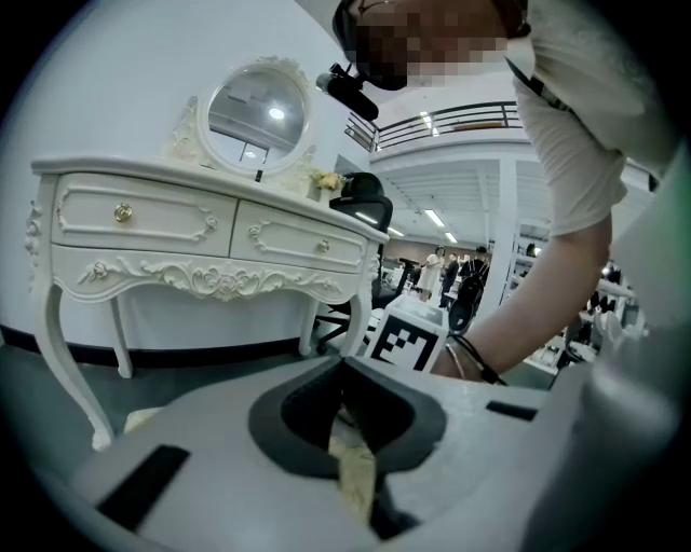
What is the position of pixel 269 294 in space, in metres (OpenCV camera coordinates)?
(-0.400, 0.092, 0.793)

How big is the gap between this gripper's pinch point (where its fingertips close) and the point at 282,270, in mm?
309

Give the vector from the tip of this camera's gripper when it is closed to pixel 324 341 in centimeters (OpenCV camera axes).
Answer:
(-15.9, 38.6, 95.1)

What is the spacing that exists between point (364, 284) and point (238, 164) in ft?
2.277

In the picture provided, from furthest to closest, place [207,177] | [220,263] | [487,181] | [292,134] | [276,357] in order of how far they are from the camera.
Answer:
[487,181] > [276,357] > [292,134] > [220,263] > [207,177]

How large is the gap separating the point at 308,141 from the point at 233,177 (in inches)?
25.46

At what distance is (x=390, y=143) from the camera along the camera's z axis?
2.851 m

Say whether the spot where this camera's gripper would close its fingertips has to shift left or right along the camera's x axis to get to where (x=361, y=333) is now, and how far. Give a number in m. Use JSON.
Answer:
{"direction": "right", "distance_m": 0.050}

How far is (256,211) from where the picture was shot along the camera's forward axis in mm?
297

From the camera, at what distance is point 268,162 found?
0.579 m

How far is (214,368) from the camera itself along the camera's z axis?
618 mm

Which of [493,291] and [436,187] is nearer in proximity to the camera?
[493,291]

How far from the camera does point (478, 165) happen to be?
171.9 centimetres

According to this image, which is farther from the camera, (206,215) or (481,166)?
(481,166)

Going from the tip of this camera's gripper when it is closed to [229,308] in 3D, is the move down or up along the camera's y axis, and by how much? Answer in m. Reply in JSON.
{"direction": "down", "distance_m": 0.098}

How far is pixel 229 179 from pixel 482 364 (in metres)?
0.465

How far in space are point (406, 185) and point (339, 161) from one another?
168.4 centimetres

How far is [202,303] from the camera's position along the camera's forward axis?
1.894ft

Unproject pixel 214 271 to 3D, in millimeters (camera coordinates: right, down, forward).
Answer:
(-259, -12, 267)

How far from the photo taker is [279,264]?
359 mm

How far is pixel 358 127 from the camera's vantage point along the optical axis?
272.1cm

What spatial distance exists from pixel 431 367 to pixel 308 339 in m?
0.903

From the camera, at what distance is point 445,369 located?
14.9 centimetres

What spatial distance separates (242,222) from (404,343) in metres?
0.347

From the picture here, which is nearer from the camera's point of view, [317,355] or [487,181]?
[317,355]

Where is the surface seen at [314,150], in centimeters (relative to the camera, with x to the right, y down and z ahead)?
(-16.3, -64.9, 70.0)

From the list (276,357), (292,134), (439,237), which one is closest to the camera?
(292,134)
